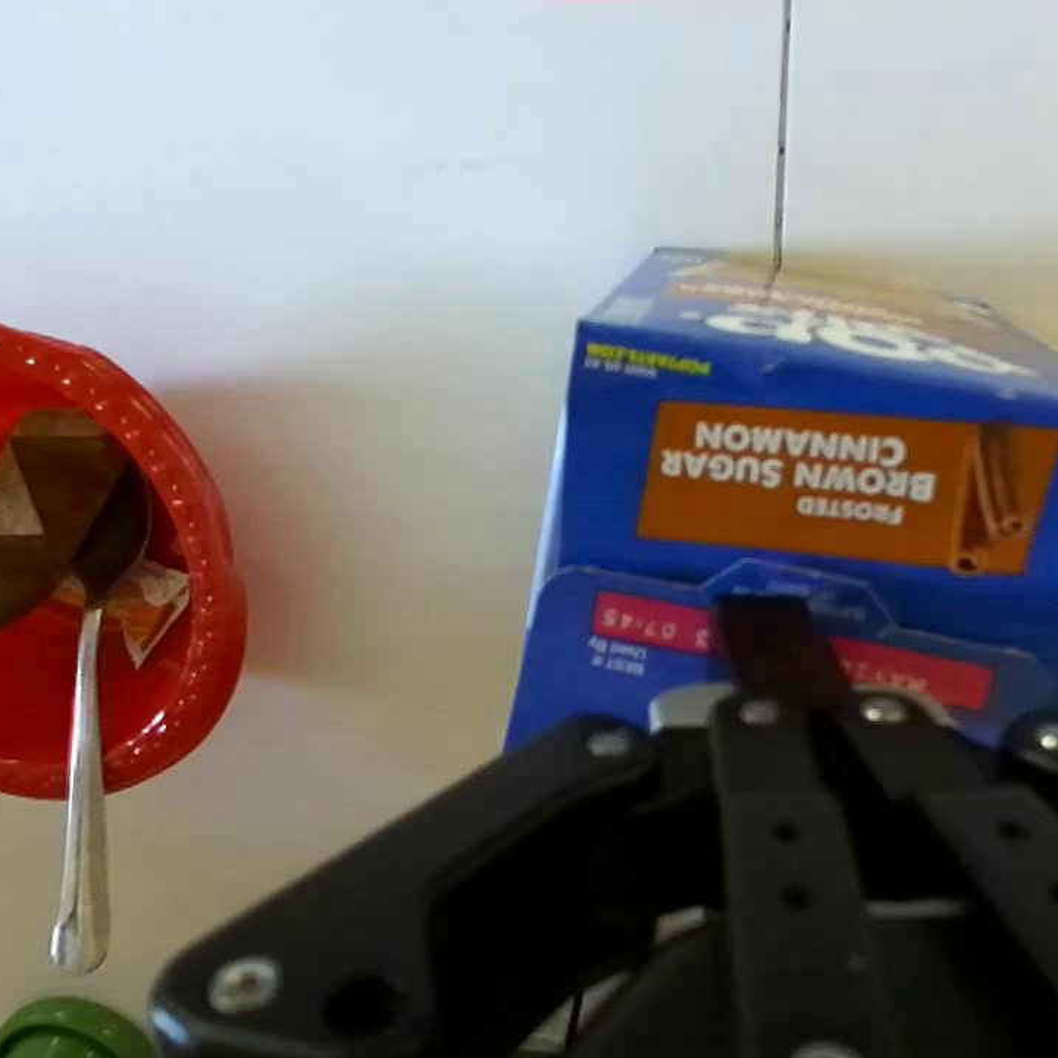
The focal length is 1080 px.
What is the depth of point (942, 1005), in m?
0.09
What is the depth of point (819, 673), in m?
0.14
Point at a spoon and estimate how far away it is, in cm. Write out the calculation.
Pixel: (112, 548)
Endpoints: (68, 972), (116, 479)
Size in the image = sqrt((116 - 68)^2 + (972 - 479)^2) = 495 px
Real size: about 14.5 cm
Distance = focal length * real size / size in the image = 1080 * 14.5 / 495 = 31.6 cm
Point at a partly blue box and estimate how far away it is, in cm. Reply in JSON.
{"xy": [836, 445], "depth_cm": 15.8}
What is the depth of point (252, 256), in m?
0.31
